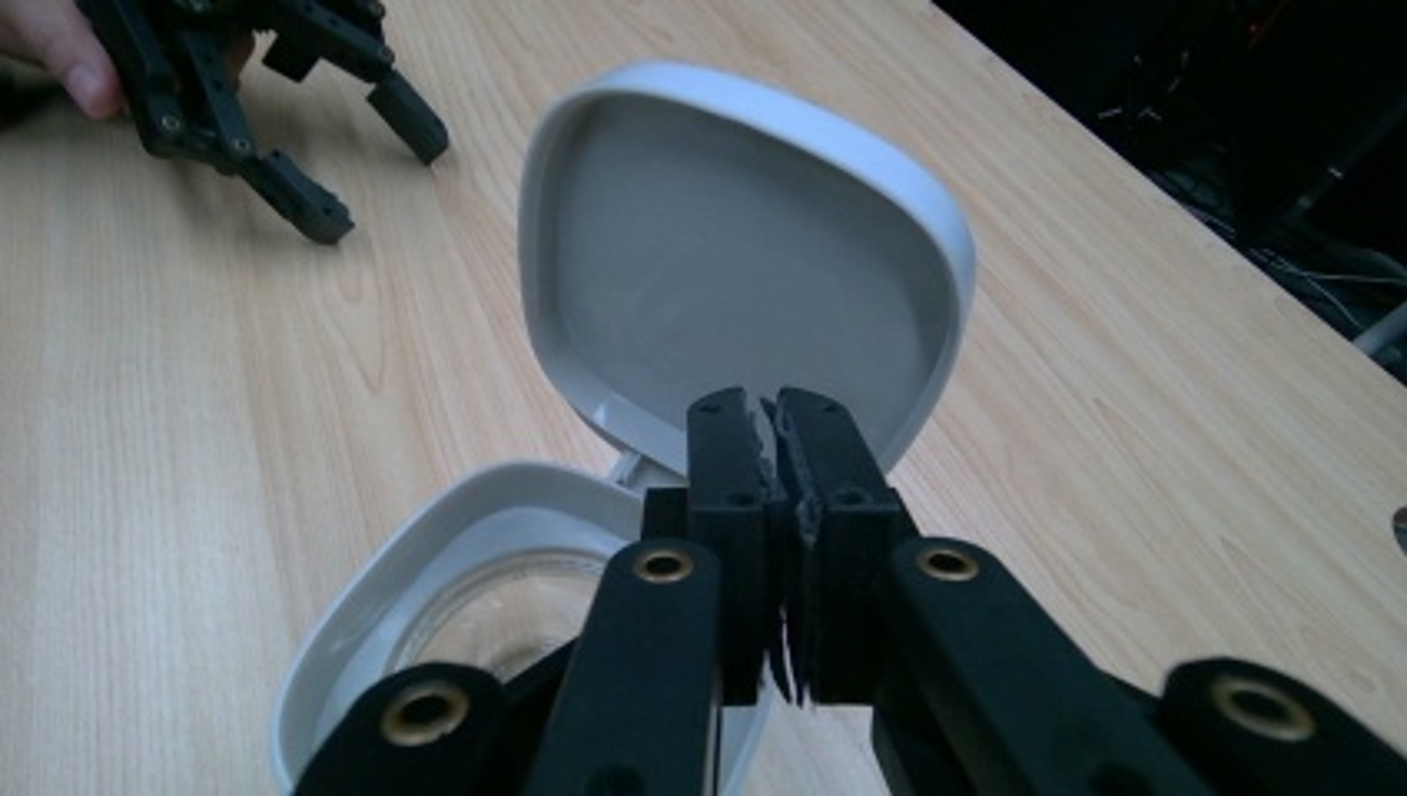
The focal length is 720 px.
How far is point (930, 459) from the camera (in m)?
0.295
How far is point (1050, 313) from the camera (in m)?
0.362
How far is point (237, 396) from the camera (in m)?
0.263
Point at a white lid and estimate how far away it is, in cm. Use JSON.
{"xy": [744, 243], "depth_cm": 11.8}
